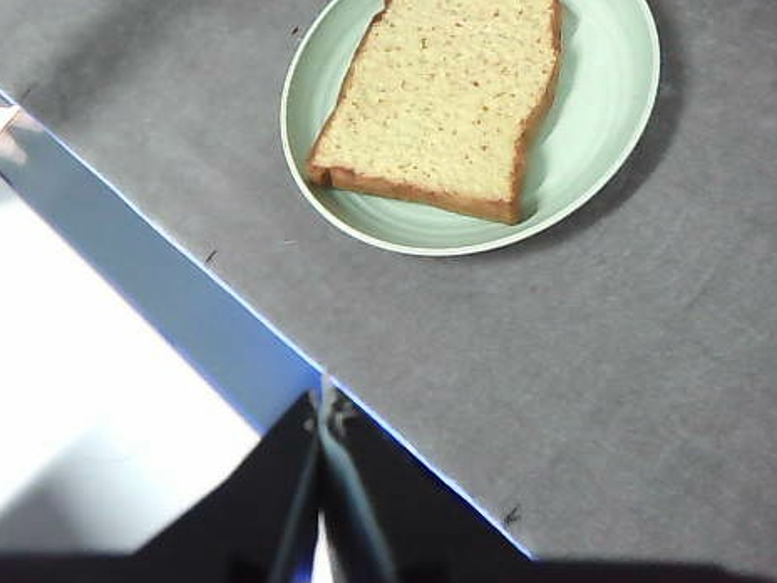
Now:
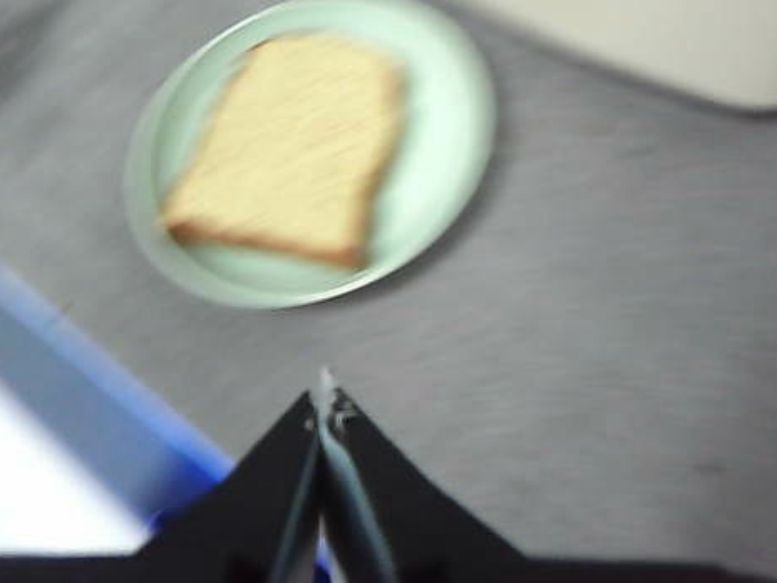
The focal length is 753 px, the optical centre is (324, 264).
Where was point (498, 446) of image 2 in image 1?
[668, 411]
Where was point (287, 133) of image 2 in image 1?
[436, 77]
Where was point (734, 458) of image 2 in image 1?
out of view
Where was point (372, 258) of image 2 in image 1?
[529, 211]
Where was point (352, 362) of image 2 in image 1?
[510, 319]
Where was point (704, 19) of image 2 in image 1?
out of view
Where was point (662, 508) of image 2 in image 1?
out of view
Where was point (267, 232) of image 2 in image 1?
[416, 181]
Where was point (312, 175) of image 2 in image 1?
[463, 121]
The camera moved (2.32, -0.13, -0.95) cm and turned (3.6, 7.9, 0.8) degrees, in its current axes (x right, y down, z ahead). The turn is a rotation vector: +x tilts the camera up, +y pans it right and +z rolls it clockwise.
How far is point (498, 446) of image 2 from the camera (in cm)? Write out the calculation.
In image 1: (668, 411)
Lens distortion: small
Corrected for the turn = (668, 411) rotated by (-3.6, -7.9, -0.8) degrees = (555, 448)
Parallax in x = 555 − 498 = 57 px
Pixels from centre = 555 − 324 = 231 px
Depth = (focal length × move right − pixels from centre × move ahead) ÷ parallax = (753 × 2.32 − 231 × (-0.95)) ÷ 57 = (1746.96 − (-219.45)) ÷ 57 = 1966.41 ÷ 57 = 34.5 cm
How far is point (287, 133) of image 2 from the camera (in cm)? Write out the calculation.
In image 1: (436, 77)
Lens distortion: small
Corrected for the turn = (436, 77) rotated by (-3.6, -7.9, -0.8) degrees = (328, 127)
Parallax in x = 328 − 287 = 41 px
Pixels from centre = 328 − 324 = 4 px
Depth = (focal length × move right − pixels from centre × move ahead) ÷ parallax = (753 × 2.32 − 4 × (-0.95)) ÷ 41 = (1746.96 − (-3.8)) ÷ 41 = 1750.76 ÷ 41 = 42.7 cm
